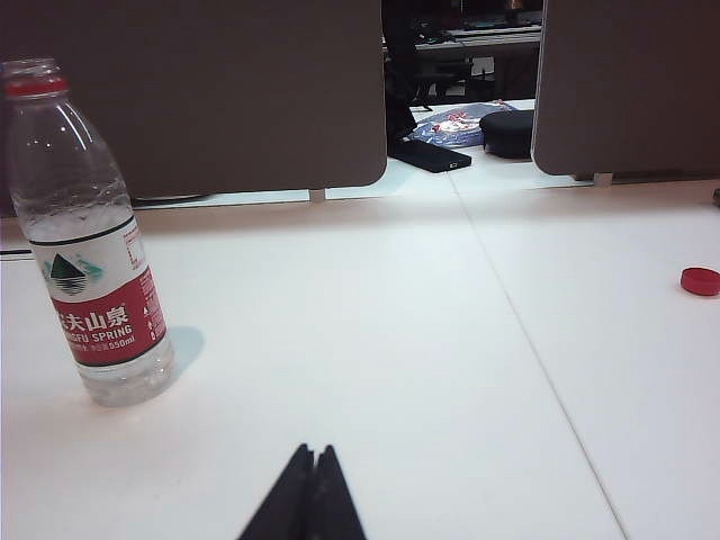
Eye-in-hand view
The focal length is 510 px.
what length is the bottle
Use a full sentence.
The estimate for the length of the bottle is 0.227 meters.
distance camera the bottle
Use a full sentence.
The bottle has a depth from the camera of 0.299 meters.
